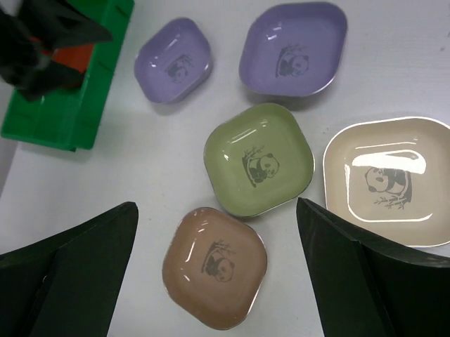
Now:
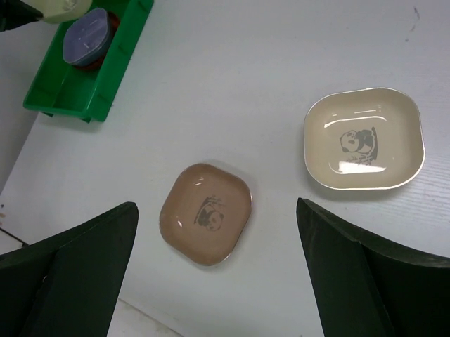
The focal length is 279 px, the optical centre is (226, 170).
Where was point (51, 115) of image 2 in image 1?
[33, 144]
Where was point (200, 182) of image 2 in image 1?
[203, 227]
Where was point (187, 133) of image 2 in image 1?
[185, 164]
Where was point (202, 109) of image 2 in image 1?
[199, 136]
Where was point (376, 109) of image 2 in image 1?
[411, 142]
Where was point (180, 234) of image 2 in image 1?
[187, 288]
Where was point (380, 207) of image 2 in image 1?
hidden
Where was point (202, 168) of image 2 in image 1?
[205, 212]
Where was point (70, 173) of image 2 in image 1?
[61, 209]
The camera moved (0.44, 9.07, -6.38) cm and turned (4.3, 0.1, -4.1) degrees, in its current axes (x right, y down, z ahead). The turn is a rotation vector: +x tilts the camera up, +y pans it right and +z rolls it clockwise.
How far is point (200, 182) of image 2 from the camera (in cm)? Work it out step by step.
Same point in image 1: (203, 227)
Lens distortion: small
Corrected for the turn = (203, 227) rotated by (-4.3, -0.1, 4.1) degrees = (197, 247)
Shift in y = 247 − 182 = 65 px
Pixels from centre = 247 − 170 = 77 px
Depth = (focal length × move down − pixels from centre × move ahead) ÷ shift = (279 × 9.07 − 77 × (-6.38)) ÷ 65 = (2530.53 − (-491.26)) ÷ 65 = 3021.79 ÷ 65 = 46.5 cm
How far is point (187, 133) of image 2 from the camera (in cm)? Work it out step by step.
Same point in image 1: (185, 164)
Lens distortion: small
Corrected for the turn = (185, 164) rotated by (-4.3, -0.1, 4.1) degrees = (184, 182)
Shift in y = 182 − 133 = 49 px
Pixels from centre = 182 − 170 = 12 px
Depth = (focal length × move down − pixels from centre × move ahead) ÷ shift = (279 × 9.07 − 12 × (-6.38)) ÷ 49 = (2530.53 − (-76.56)) ÷ 49 = 2607.09 ÷ 49 = 53.2 cm
